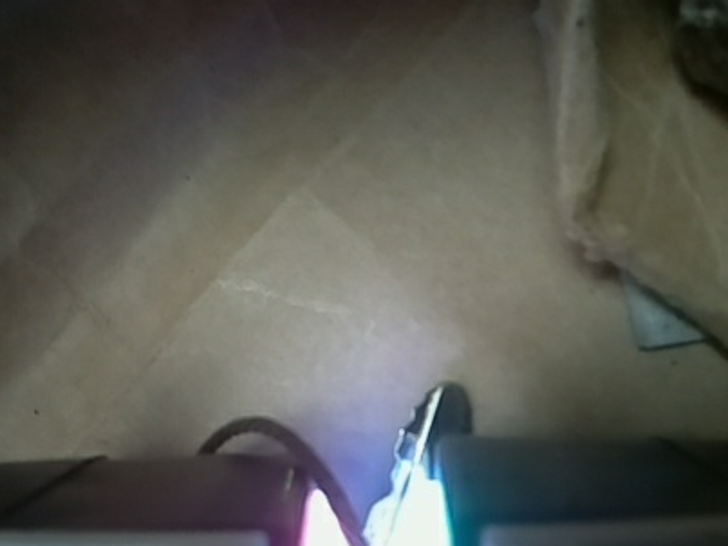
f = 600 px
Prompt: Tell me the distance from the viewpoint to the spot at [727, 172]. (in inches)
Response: It's roughly 2.7 inches from the lens.

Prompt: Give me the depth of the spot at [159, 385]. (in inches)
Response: 2.9 inches or so.

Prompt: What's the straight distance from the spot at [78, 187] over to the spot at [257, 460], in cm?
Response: About 4.1 centimeters apart.

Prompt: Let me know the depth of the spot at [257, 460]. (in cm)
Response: Roughly 6.6 centimeters from the viewpoint.

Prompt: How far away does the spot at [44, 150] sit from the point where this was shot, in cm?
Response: 7.2 centimeters from the camera.

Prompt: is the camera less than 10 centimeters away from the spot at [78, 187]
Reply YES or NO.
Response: YES

